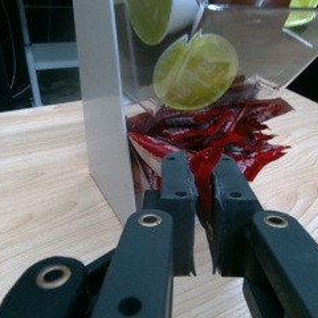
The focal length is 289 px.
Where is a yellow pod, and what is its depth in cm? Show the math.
Pixel: (195, 71)
Endpoints: (164, 102), (226, 40)
Apparent span = sqrt((226 - 164)**2 + (102 - 40)**2) = 88 px
True span ~ 5.3 cm
Depth = focal length * true span / apparent span = 289 * 5.3 / 88 = 17.4 cm
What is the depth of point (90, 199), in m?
0.304
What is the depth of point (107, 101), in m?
0.225
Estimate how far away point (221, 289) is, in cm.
23.3
